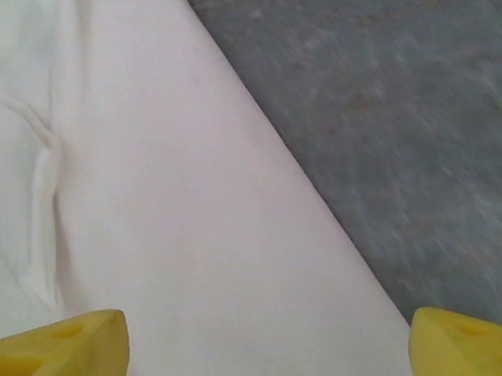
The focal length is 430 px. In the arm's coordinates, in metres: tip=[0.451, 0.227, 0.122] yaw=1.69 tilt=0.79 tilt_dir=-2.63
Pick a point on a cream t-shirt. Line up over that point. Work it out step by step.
Cream t-shirt: at (166, 217)
Spot straight below the gripper: (350, 305)
Offset right in the image ≈ -0.093 m
Offset up in the image ≈ 0.042 m
Image right, in the arm's axes = (cos(yaw), sin(yaw)) = (cos(1.69), sin(1.69)) = (-0.119, 0.993)
Image up, in the arm's axes = (-sin(yaw), cos(yaw)) = (-0.993, -0.119)
Move = offset right × image right + offset up × image up = -0.093 × (-0.119, 0.993) + 0.042 × (-0.993, -0.119) = (-0.031, -0.097) m
Goal = tip + move = (0.451, 0.227) + (-0.031, -0.097) = (0.420, 0.130) m
Distance to move = √((-0.031)² + (-0.097)²) = 0.102 m
Already lined up (within 0.02 m)? 0.102 ≥ 0.02, so no
